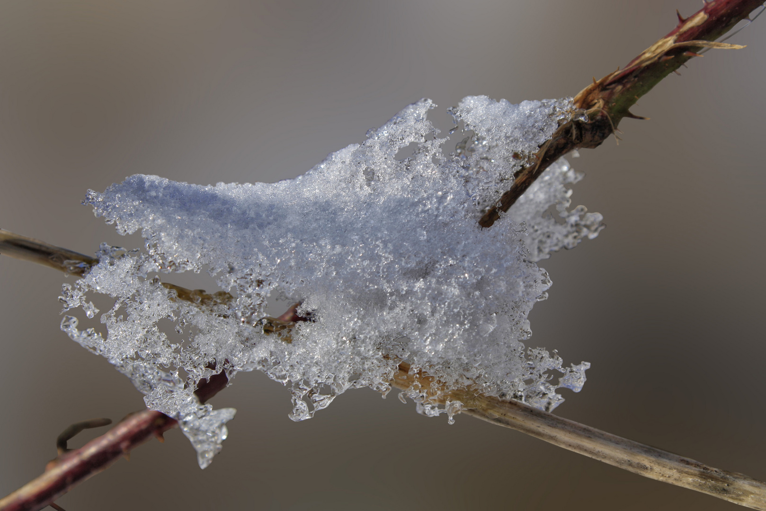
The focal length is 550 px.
how far away is the ice crystal from the camera in this shot
A. 12 mm B. 42 mm C. 78 mm D. 22 mm
C. 78 mm

Say the depth of point [515, 323].
A. 138 mm B. 47 mm C. 27 mm D. 80 mm
D. 80 mm

Estimate the distance from the camera to point [598, 92].
A. 44 mm B. 80 mm
B. 80 mm

Let me know the depth of point [476, 134].
A. 83 mm B. 45 mm
A. 83 mm

Need depth of point [517, 368] from the camera.
A. 81 mm B. 171 mm C. 361 mm D. 760 mm
A. 81 mm

